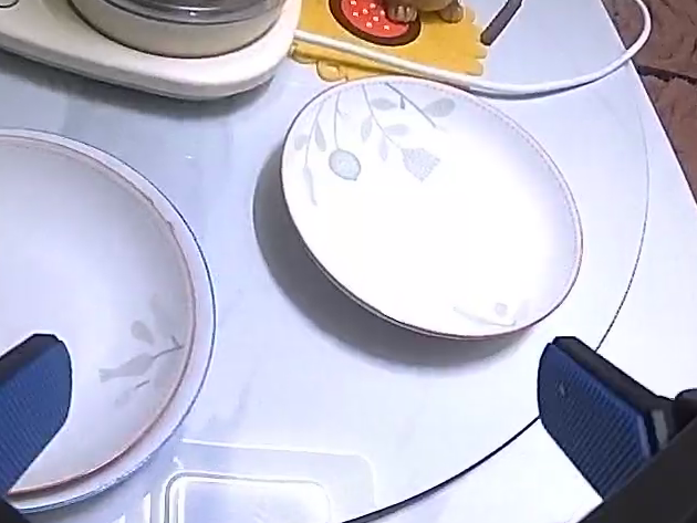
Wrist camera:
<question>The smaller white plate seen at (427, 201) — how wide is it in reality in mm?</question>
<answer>187 mm</answer>
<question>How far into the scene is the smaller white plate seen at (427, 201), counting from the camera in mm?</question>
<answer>513 mm</answer>
